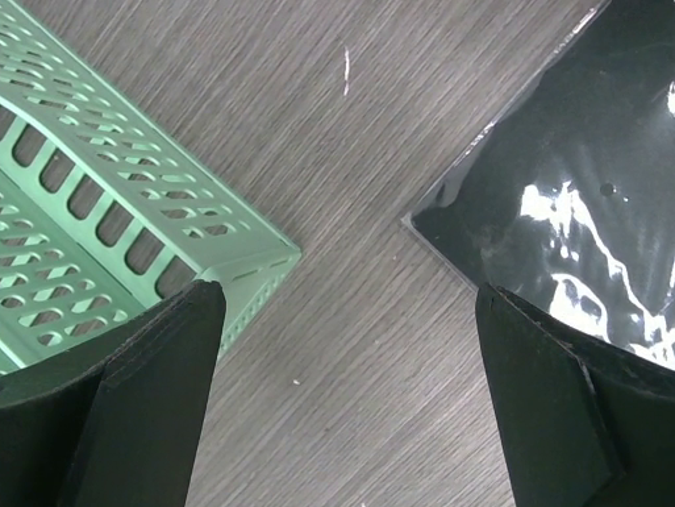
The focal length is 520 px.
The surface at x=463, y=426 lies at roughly 25.2 cm from the camera.
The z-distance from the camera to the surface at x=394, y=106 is 24.5 cm.
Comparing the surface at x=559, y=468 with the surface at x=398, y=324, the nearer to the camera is the surface at x=559, y=468.
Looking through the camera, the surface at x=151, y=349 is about 9.9 cm away.
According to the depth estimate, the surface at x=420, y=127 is 24.3 cm from the camera.
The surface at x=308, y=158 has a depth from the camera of 25.9 cm.
